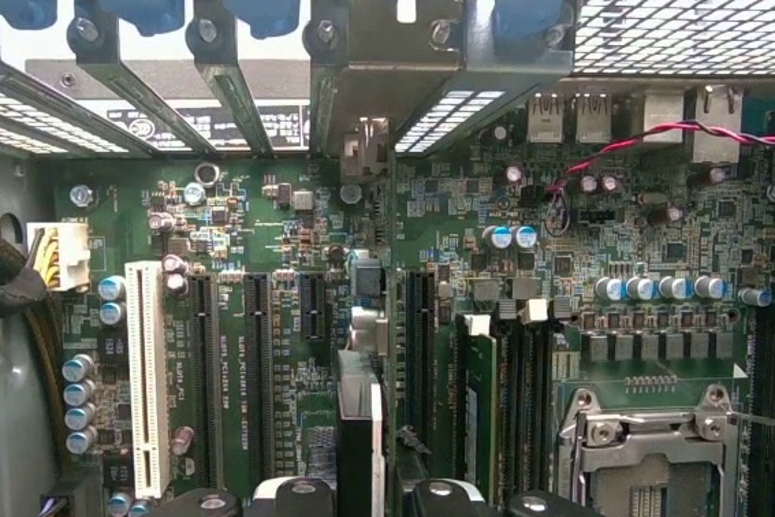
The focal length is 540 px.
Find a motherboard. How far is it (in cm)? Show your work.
Location: (551, 323)
Endpoints: (65, 377), (753, 345)
Size in the image = sqrt((753 - 65)**2 + (377 - 345)**2) = 689 px
True size ~ 27.2 cm
Depth = focal length * true size / size in the image = 540 * 27.2 / 689 = 21.3 cm
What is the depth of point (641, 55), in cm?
15.0
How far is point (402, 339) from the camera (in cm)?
20.9
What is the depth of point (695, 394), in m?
0.22
